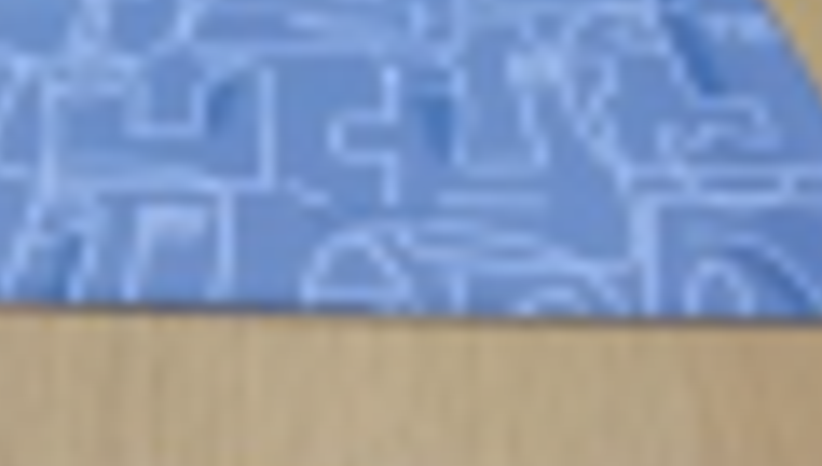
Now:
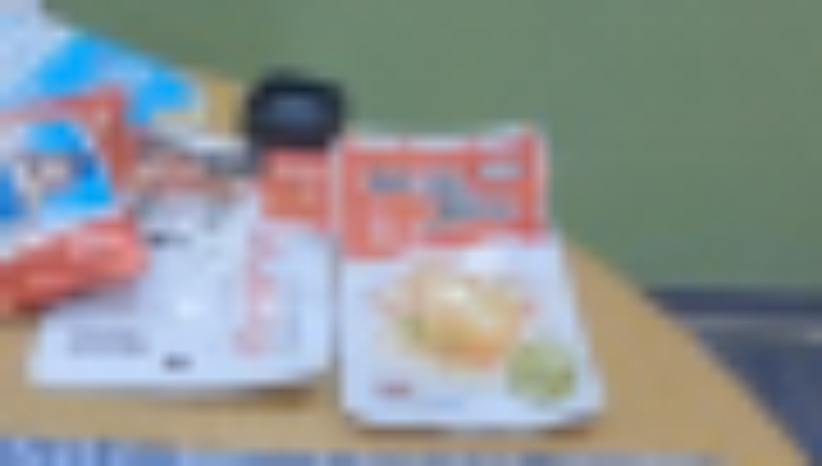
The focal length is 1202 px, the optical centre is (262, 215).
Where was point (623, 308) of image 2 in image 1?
out of view
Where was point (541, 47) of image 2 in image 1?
out of view
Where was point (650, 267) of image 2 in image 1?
hidden
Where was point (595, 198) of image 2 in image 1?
out of view
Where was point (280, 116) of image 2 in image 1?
out of view
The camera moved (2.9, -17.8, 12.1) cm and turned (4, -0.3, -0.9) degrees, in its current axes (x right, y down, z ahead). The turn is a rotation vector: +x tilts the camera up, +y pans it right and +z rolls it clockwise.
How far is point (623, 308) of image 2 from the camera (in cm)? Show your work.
In image 1: out of view, so can't triangulate
Depth ≈ 42.4 cm
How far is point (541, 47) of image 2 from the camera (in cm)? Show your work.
In image 1: out of view, so can't triangulate
Depth ≈ 132.9 cm
